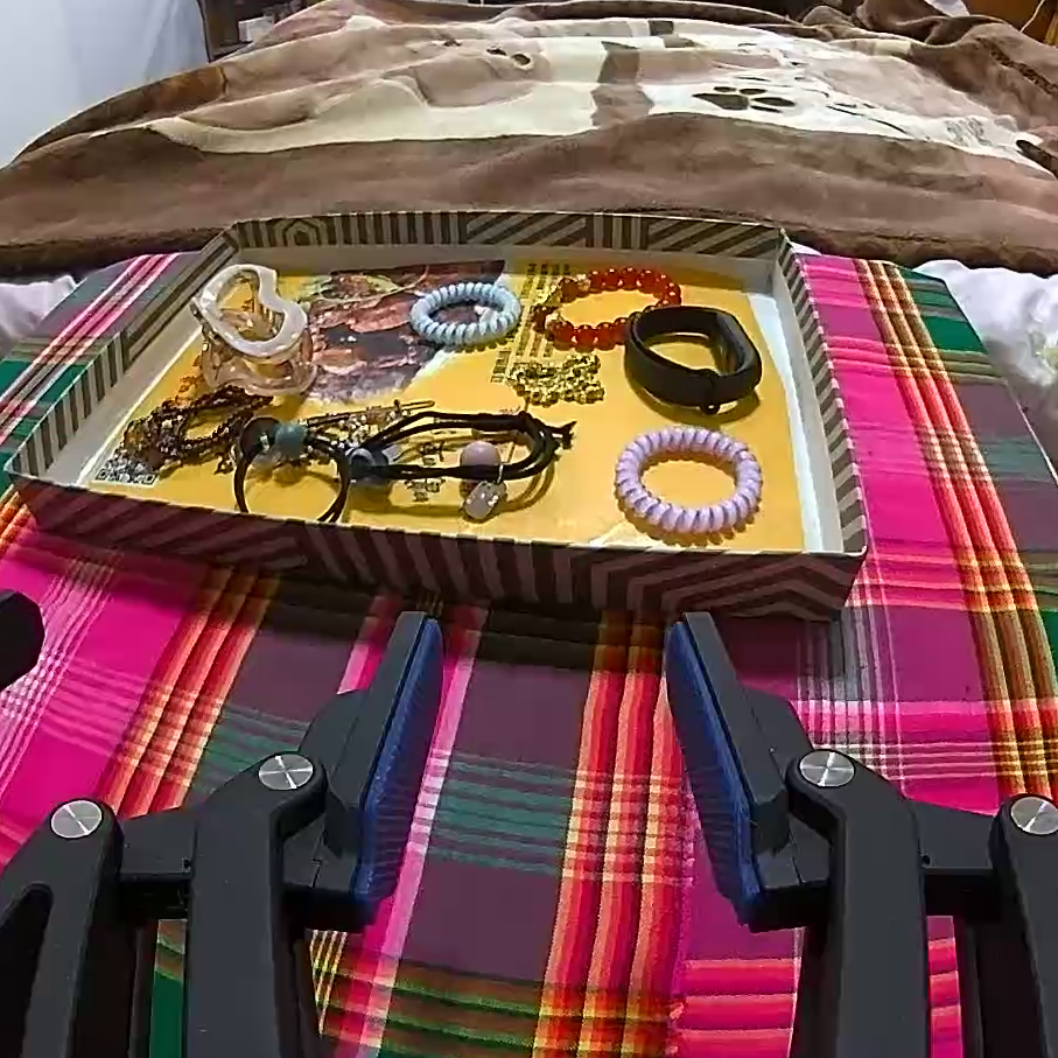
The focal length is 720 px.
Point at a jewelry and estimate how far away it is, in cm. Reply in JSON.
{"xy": [667, 443], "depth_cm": 27.3}
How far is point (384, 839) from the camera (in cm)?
7.4
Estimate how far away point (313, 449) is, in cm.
27.3
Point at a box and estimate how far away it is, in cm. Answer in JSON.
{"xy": [467, 565], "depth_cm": 21.7}
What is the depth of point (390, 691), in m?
0.10
